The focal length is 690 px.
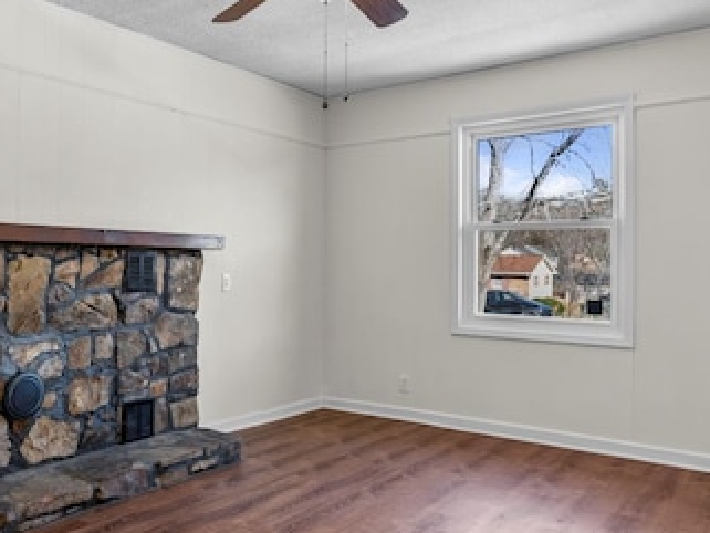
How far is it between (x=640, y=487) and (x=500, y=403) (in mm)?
1175

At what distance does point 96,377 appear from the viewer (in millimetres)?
3693

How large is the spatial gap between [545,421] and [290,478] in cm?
196

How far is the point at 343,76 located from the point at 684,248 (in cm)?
251

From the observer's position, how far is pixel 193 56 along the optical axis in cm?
455

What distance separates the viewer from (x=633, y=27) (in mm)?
4382

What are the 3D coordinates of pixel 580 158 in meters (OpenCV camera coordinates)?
(1.47, -0.73, 4.97)

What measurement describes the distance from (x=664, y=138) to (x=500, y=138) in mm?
1071

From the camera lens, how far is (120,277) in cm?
385

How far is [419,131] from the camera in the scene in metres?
5.43

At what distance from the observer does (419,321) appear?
5.42 m

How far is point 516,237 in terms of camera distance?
5.21 m

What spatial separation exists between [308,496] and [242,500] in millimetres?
353

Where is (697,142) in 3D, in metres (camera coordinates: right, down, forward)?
(1.97, -0.73, 4.47)

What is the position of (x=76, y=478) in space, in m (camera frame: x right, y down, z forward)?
(-1.37, 1.04, 3.21)

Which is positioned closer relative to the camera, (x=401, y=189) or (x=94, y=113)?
(x=94, y=113)

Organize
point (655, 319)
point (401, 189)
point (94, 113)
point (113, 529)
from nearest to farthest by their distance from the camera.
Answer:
point (113, 529) < point (94, 113) < point (655, 319) < point (401, 189)

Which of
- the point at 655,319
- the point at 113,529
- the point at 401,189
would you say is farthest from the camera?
the point at 401,189

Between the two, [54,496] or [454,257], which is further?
[454,257]

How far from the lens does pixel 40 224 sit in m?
3.52

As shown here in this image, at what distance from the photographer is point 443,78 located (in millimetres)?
5312

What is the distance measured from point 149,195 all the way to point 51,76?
0.96 m

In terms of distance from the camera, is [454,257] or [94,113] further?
[454,257]
